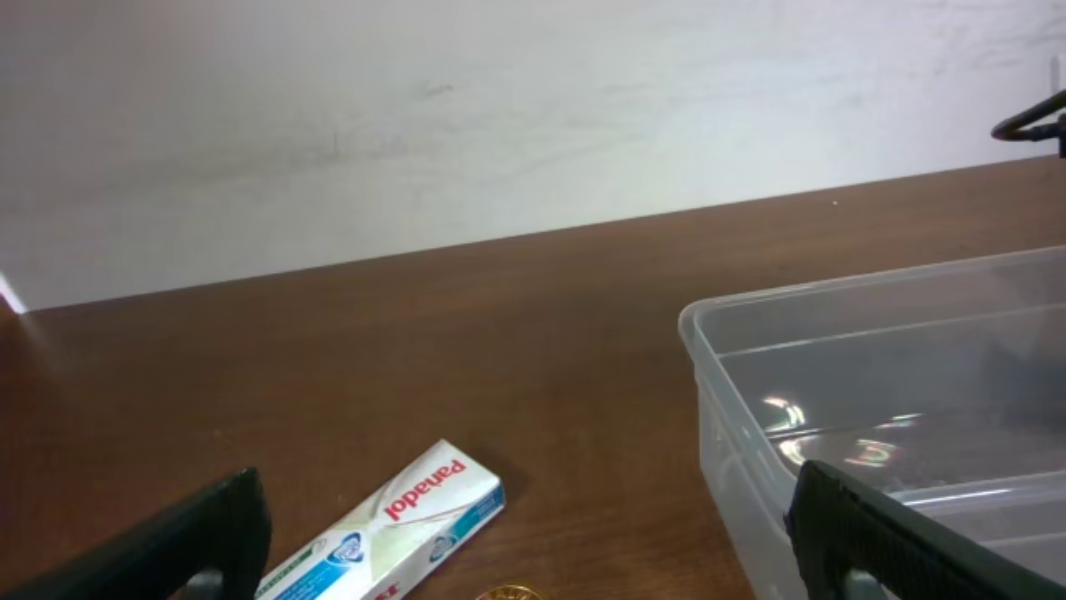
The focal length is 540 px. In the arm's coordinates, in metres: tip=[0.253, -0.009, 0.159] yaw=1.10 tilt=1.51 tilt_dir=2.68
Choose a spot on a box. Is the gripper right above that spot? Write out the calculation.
Box: pixel (397, 535)
Where the gripper would land: below the image
Offset right in the image ≈ -0.084 m
Offset up in the image ≈ 0.101 m
Image right, in the arm's axes = (cos(yaw), sin(yaw)) = (cos(1.10), sin(1.10)) = (0.454, 0.891)
Image up, in the arm's axes = (-sin(yaw), cos(yaw)) = (-0.891, 0.454)
Move = offset right · image right + offset up · image up = -0.084 · (0.454, 0.891) + 0.101 · (-0.891, 0.454) = (-0.128, -0.029) m
Goal = tip + move = (0.253, -0.009) + (-0.128, -0.029) = (0.125, -0.038) m
Distance to move = √((-0.128)² + (-0.029)²) = 0.131 m
Lined up (within 0.02 m)? 0.131 ≥ 0.02, so no
